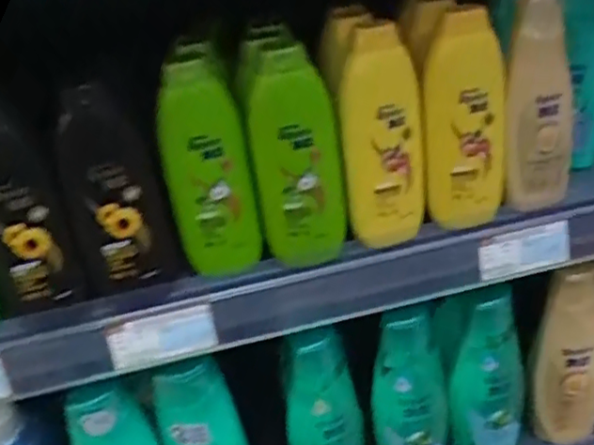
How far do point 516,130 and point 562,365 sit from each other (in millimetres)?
292

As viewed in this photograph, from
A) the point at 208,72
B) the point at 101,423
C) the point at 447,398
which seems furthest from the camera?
the point at 447,398

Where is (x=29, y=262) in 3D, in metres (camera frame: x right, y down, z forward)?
(-0.180, 0.027, 0.427)

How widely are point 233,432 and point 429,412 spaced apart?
188 mm

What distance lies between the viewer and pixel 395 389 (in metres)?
0.593

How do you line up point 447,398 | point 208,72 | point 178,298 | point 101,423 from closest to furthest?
point 208,72 < point 178,298 < point 101,423 < point 447,398

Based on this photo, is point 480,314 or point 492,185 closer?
point 492,185

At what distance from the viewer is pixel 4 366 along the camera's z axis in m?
0.458

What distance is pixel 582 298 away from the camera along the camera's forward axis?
609 millimetres

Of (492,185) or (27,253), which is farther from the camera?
(492,185)

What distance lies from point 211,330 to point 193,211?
9.5 centimetres

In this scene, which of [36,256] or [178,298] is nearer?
[36,256]

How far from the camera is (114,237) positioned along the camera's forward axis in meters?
0.448

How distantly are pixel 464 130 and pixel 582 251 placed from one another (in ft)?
0.515

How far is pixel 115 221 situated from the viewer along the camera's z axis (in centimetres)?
44.4

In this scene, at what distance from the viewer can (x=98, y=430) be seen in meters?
0.526

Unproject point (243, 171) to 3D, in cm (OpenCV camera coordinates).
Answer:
(-3.8, -3.6, 44.9)

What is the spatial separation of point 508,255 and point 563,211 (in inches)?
2.30

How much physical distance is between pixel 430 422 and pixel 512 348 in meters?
0.106

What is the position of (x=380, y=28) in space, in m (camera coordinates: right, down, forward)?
(0.057, -0.133, 0.435)

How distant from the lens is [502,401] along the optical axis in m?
0.615

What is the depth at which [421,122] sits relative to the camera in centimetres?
45.9

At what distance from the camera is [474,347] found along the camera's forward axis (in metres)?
0.593
